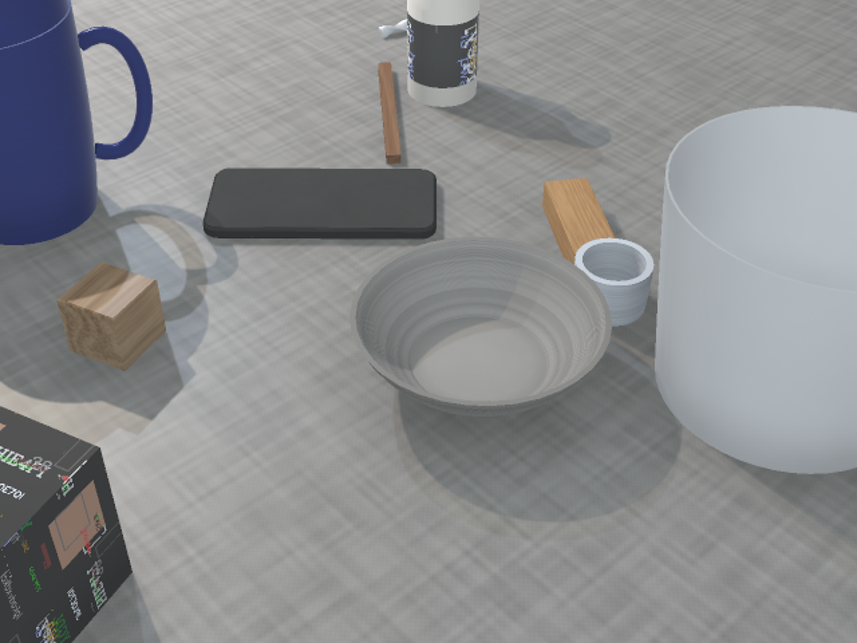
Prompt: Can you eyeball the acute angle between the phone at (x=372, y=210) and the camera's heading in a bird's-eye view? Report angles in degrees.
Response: 90°

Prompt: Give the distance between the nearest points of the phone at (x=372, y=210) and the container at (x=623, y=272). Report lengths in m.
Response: 0.10 m

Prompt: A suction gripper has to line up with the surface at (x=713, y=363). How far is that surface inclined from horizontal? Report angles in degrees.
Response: 85°

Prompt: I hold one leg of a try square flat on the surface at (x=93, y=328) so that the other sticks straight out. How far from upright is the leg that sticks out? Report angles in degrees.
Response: 90°

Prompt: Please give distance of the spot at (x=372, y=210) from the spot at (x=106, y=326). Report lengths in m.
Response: 0.19 m

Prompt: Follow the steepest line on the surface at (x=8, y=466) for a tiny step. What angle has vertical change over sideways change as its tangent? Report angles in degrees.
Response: 0°

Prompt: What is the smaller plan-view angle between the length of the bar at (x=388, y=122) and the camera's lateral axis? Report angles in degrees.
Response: 86°

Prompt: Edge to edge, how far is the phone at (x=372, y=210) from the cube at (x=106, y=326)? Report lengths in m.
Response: 0.08 m

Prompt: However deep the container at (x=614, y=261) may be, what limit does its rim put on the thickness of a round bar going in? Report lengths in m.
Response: 0.04 m

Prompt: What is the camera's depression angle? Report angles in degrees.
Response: 40°

